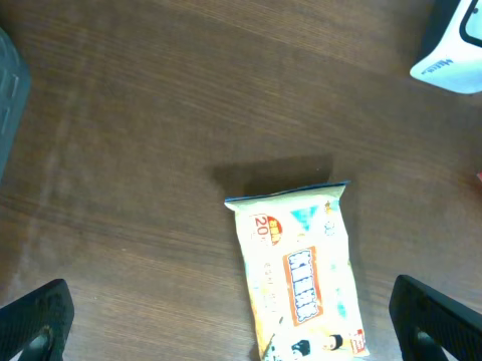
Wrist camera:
Which gripper side, right or left, should face the white scanner for a sideways push, as the camera sees it?
Right
Would the packet at pixel (291, 232) have a smaller row number than the white scanner in an image array where row 0 is the top?
No
To carry the packet at pixel (291, 232) over to the white scanner, should the arm head toward the left side of the frame?
No
If this image were rotated 180 degrees, which side of the gripper would the packet at pixel (291, 232) be on, right or left?
Left
Scanning the photo bottom row first and moving up, which gets encountered later, the white scanner or the packet at pixel (291, 232)?
The white scanner
